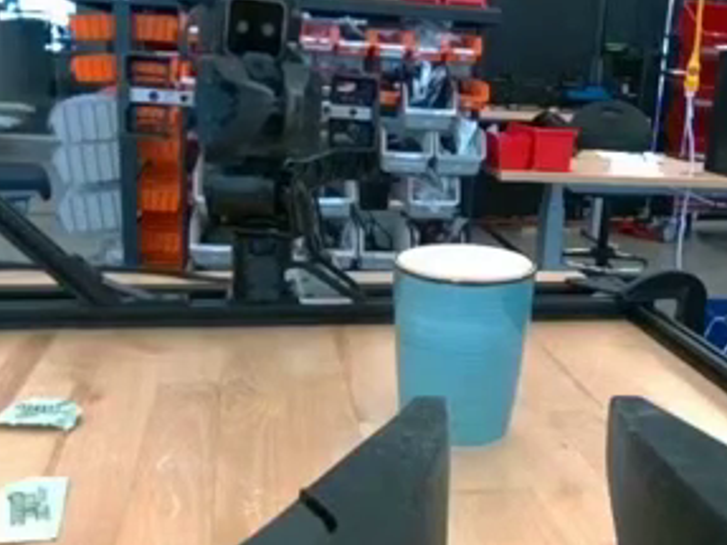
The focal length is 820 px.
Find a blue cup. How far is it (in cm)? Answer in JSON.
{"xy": [467, 285], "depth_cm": 49.7}
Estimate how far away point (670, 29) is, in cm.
462.8
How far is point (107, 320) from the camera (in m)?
0.71
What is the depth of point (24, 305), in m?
0.70
